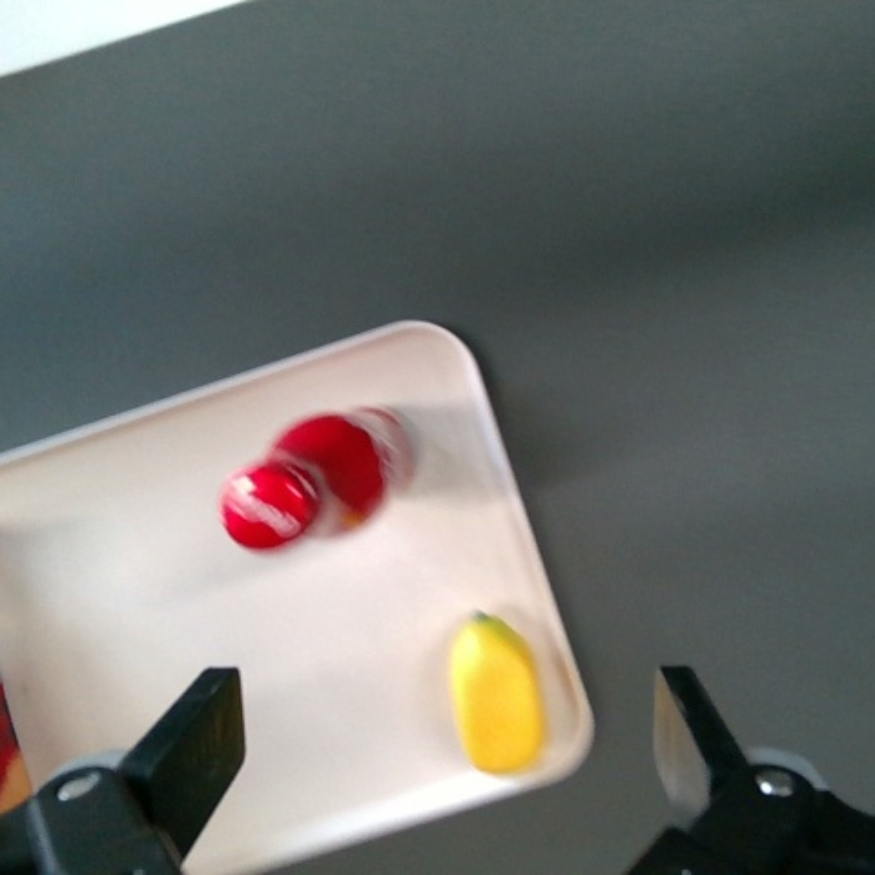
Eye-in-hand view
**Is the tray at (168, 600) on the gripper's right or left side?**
left

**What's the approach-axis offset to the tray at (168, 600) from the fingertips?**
about 22.8 centimeters

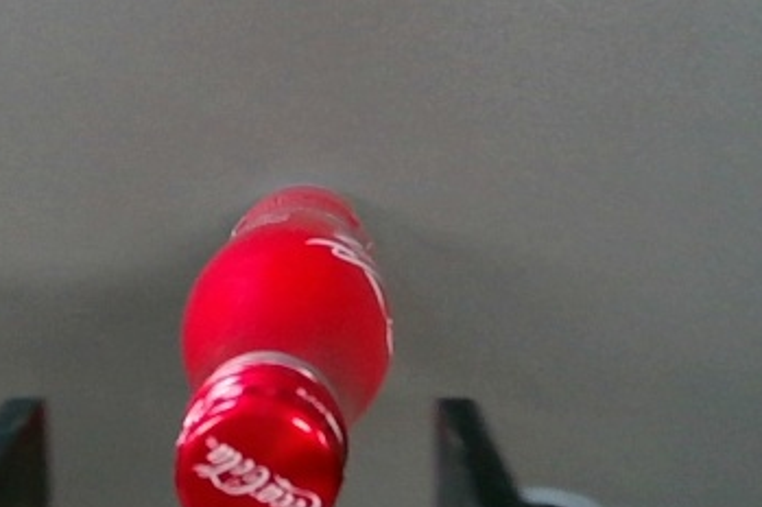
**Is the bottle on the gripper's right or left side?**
right

